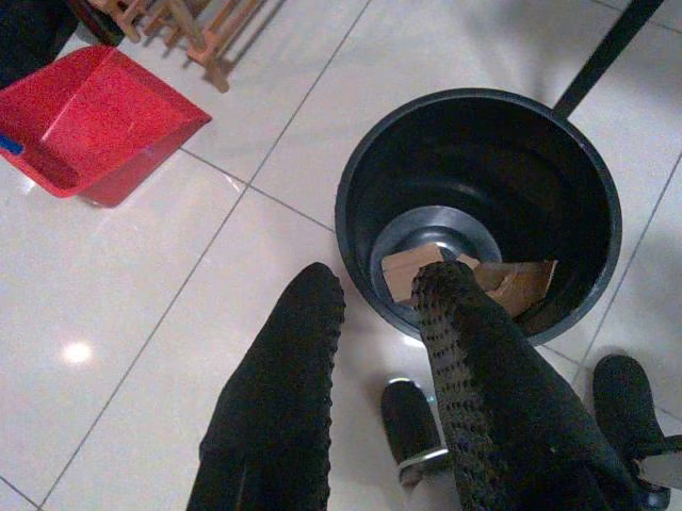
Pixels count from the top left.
Q1. The point at (53, 488) farther than the point at (499, 149) by (m)?
A1. Relative to the point at (499, 149), the point at (53, 488) is further back by 0.148 metres.

Q2. The point at (429, 244) farther than the point at (438, 342) by (m)?
A2. Relative to the point at (438, 342), the point at (429, 244) is further back by 0.544 metres.

Q3. The point at (188, 99) farther than the point at (461, 383) by (m)?
A3. Relative to the point at (461, 383), the point at (188, 99) is further back by 0.660 metres.

Q4. Estimate depth: the point at (233, 186). Answer in m.
A4. The camera's distance to the point at (233, 186) comes out to 0.696 metres.

Q5. How far are the point at (188, 99) and the point at (499, 149) from each other (m)?
A5. The straight-line distance between the point at (188, 99) and the point at (499, 149) is 0.527 metres.

Q6. How far apart, point to point, are the point at (429, 244) and the point at (461, 383) (m)?
A6. The estimated distance from the point at (461, 383) to the point at (429, 244) is 0.573 metres.

